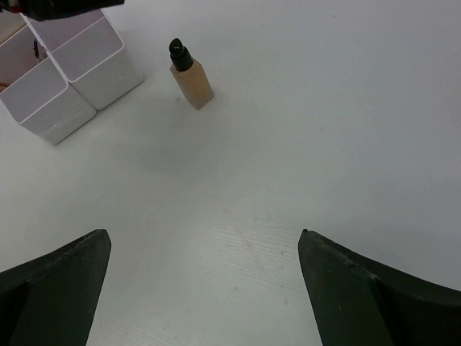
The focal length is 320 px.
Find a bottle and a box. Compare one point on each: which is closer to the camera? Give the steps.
Bottle: pixel (193, 77), depth ≈ 39.2 cm
Box: pixel (56, 77), depth ≈ 45.8 cm
Comparison: 39.2 < 45.8
Closer to the camera: bottle
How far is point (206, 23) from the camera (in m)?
0.50
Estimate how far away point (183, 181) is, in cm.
41.2
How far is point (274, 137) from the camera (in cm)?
39.6
